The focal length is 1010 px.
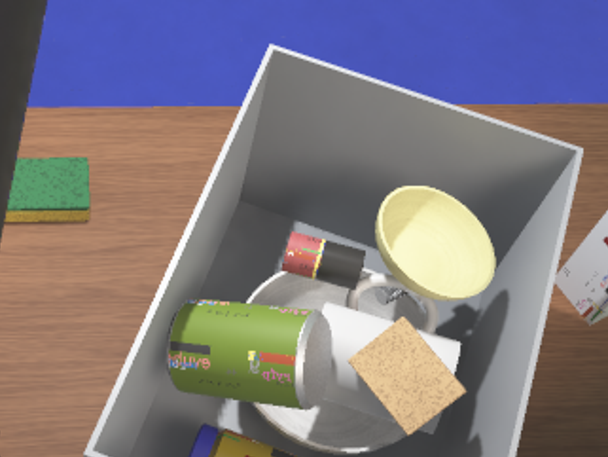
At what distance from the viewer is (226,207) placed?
3.004 ft

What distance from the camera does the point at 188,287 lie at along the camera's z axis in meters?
0.84

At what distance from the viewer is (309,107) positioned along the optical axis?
879 mm

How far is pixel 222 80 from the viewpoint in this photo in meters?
1.97

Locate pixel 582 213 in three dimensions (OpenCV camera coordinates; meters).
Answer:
(0.280, -0.014, 1.086)

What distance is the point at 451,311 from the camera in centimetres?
99.0

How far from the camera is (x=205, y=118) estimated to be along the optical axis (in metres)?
1.07

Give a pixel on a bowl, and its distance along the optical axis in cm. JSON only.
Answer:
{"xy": [434, 243], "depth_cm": 86.4}

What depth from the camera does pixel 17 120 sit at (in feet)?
1.48

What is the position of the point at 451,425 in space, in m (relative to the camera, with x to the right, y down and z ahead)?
(0.128, 0.172, 0.903)

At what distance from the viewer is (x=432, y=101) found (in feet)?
2.74
